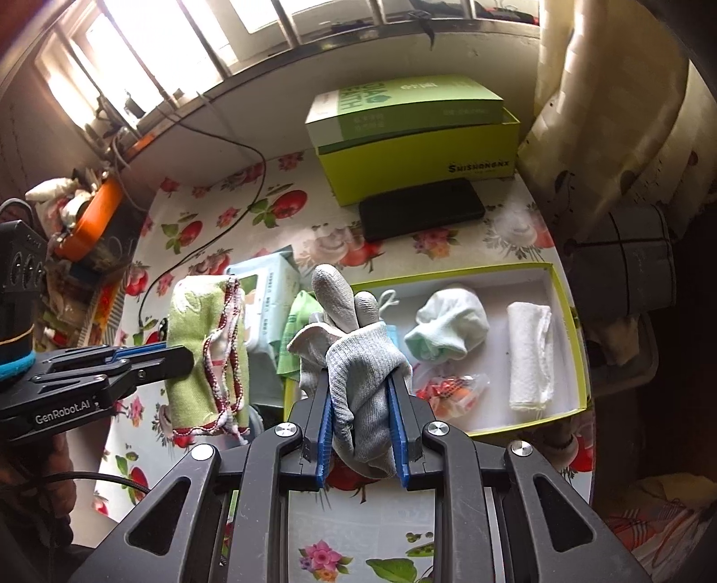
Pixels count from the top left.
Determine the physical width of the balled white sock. 8.2 cm.
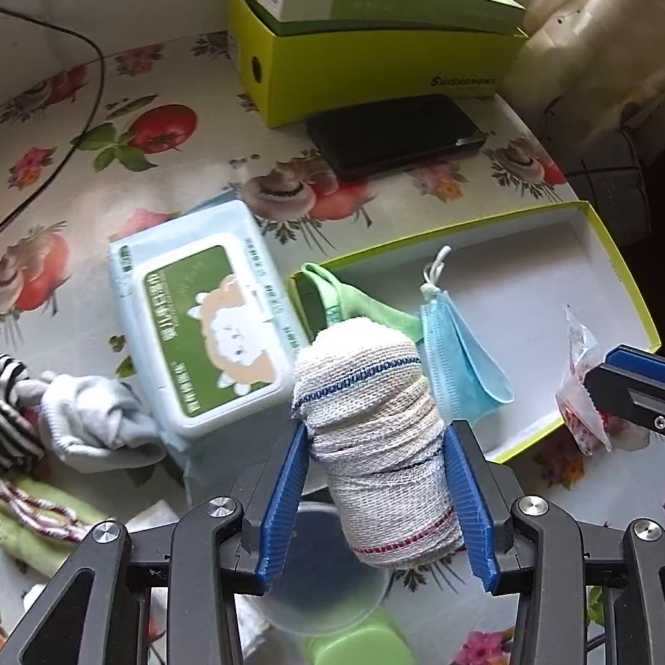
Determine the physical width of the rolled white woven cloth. 3.9 cm.
